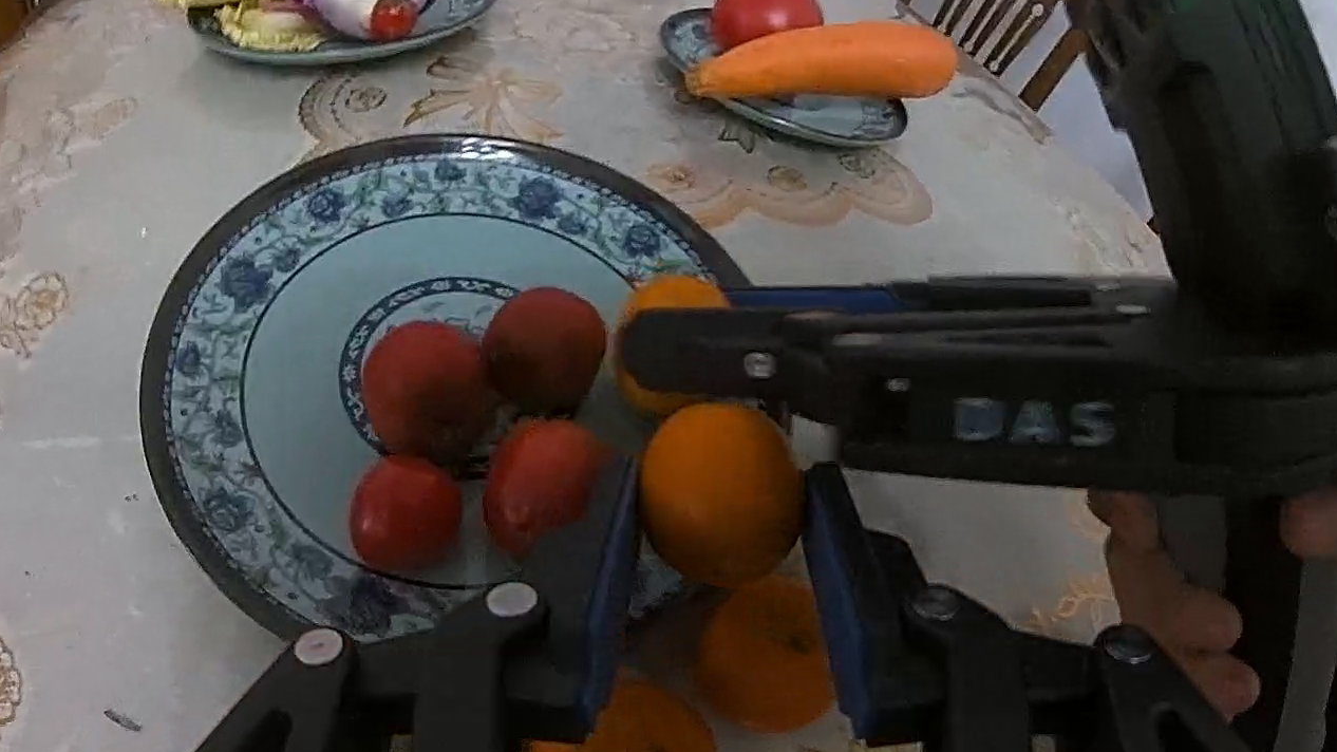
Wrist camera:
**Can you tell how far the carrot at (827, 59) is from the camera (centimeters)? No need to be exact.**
30 cm

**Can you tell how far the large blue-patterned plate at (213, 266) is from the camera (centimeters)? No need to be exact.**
14 cm

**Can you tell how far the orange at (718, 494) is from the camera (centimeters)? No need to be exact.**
11 cm

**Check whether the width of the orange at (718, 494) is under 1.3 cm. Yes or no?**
no

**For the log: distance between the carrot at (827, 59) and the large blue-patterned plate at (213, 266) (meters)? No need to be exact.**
0.27 m

